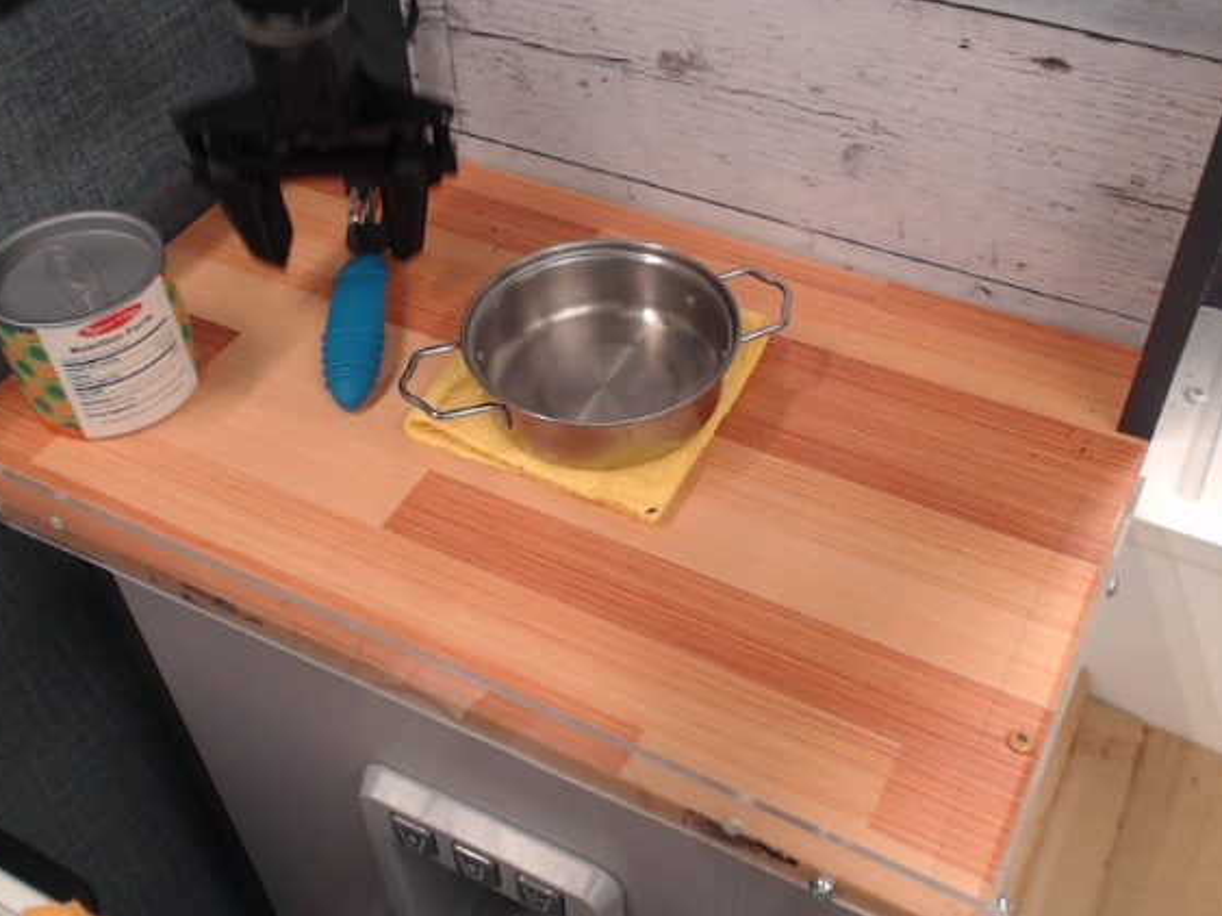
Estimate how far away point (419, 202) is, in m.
0.50
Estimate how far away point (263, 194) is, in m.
0.51
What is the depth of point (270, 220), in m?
0.52
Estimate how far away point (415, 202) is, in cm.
49.8
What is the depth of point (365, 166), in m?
0.50
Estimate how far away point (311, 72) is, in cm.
45.5
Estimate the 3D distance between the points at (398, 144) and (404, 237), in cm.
4.0
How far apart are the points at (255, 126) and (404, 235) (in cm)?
6.9
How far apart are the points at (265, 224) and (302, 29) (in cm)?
9.5
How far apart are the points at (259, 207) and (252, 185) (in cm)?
1.1
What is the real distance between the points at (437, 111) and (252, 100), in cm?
6.9
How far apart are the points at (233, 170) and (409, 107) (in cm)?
6.9
